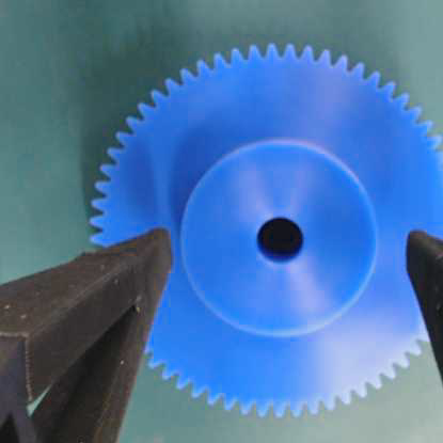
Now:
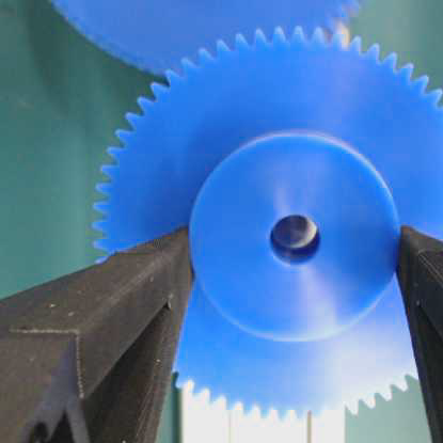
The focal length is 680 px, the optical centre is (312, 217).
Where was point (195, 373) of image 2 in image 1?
moved
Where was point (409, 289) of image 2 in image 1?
on the gripper
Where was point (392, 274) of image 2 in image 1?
moved
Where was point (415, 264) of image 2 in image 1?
on the gripper
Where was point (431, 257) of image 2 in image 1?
on the gripper
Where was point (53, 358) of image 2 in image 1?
on the gripper
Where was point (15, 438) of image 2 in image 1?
on the gripper
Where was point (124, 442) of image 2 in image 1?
on the gripper
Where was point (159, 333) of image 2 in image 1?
on the gripper
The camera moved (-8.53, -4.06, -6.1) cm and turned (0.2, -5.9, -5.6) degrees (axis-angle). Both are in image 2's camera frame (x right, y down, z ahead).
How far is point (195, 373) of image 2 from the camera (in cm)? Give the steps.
In image 1: it moved, so can't triangulate
Estimated depth: about 16.9 cm
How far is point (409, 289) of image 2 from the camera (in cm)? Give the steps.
In image 1: it moves with the camera, so can't triangulate
Estimated depth: about 13.9 cm
